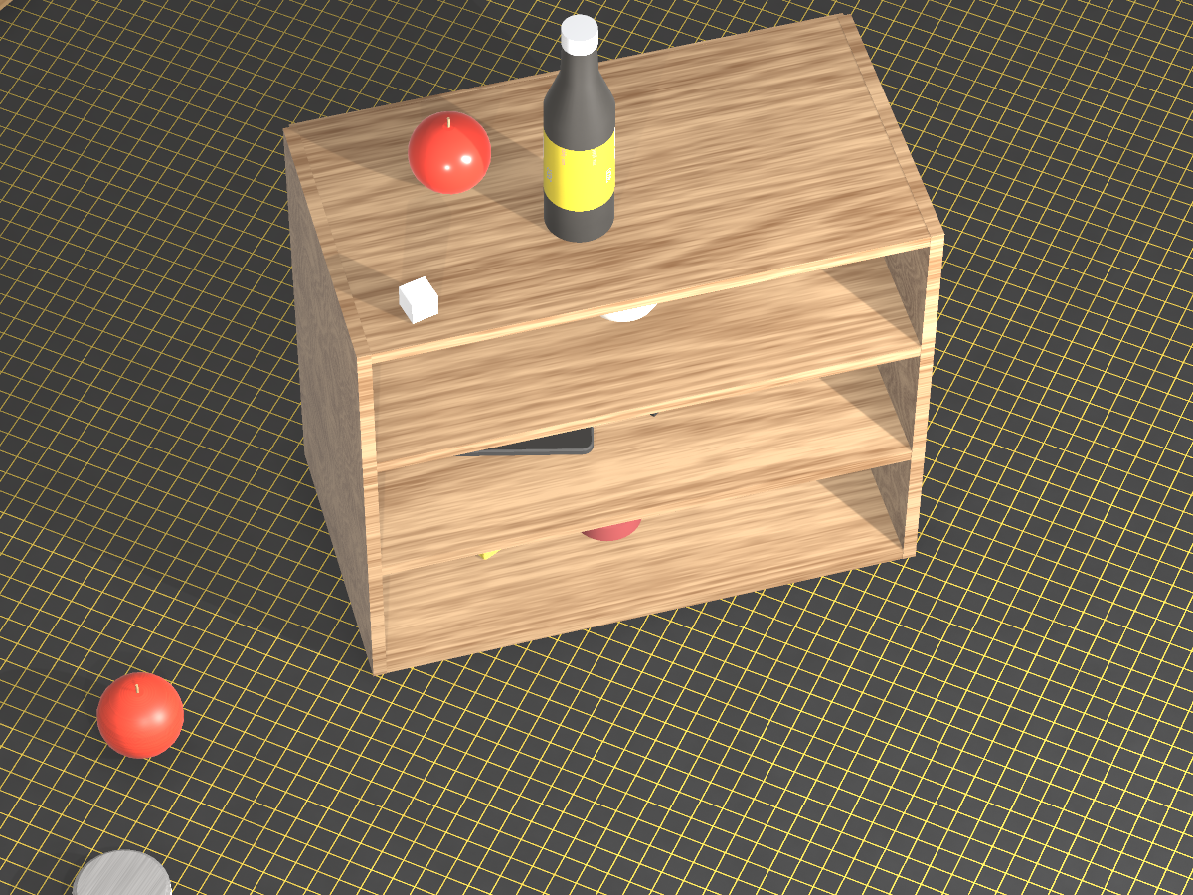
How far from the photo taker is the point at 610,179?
4131 mm

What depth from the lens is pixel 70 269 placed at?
473.9cm

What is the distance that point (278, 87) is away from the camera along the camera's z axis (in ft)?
16.04

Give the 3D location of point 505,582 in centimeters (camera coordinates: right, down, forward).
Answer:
(-8.3, 12.3, 449.3)

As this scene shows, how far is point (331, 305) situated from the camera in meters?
4.18

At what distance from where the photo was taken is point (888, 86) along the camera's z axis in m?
4.89

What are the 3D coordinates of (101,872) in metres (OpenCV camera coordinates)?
(-0.427, 0.367, 4.267)

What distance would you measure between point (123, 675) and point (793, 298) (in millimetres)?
679

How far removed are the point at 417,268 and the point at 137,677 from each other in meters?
0.48

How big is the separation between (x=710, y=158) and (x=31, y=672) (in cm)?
78.4

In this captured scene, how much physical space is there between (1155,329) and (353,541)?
838mm

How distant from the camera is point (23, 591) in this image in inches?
177.13

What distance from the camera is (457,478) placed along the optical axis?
14.375ft

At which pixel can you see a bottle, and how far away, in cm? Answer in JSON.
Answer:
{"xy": [579, 139], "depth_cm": 406.9}

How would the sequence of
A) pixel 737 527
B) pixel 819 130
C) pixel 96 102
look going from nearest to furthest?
pixel 819 130 → pixel 737 527 → pixel 96 102

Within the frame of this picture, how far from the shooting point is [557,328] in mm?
4300

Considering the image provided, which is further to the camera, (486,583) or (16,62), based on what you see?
(16,62)

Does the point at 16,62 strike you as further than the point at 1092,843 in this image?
Yes
